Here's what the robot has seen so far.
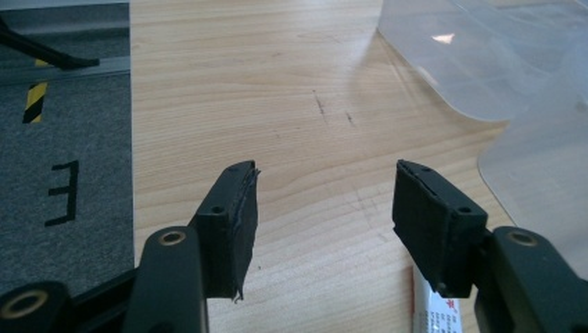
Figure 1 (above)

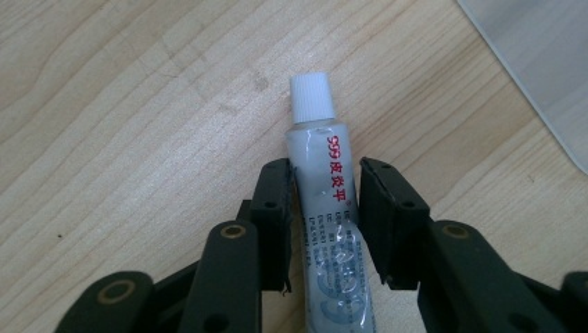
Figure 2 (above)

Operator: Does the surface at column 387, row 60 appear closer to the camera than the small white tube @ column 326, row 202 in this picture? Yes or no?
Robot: no
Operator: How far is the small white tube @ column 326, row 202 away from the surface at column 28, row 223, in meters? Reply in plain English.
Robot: In the real scene, the small white tube @ column 326, row 202 and the surface at column 28, row 223 are separated by 0.117 meters, point to point.
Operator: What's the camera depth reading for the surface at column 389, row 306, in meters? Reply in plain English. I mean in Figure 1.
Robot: The surface at column 389, row 306 is at a depth of 0.175 meters.
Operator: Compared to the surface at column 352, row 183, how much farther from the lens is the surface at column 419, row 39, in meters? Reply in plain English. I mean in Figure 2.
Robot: Seen from the camera, the surface at column 419, row 39 lies further off than the surface at column 352, row 183 by about 0.029 meters.
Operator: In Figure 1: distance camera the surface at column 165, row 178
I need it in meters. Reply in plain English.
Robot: The camera sees the surface at column 165, row 178 at a depth of 0.212 meters.
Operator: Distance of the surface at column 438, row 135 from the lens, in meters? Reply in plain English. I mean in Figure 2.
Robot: From the lens, the surface at column 438, row 135 is about 0.122 meters away.
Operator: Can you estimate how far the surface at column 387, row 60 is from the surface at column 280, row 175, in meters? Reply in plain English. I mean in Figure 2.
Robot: Taking depth into account, the surface at column 280, row 175 and the surface at column 387, row 60 are 0.069 meters apart.
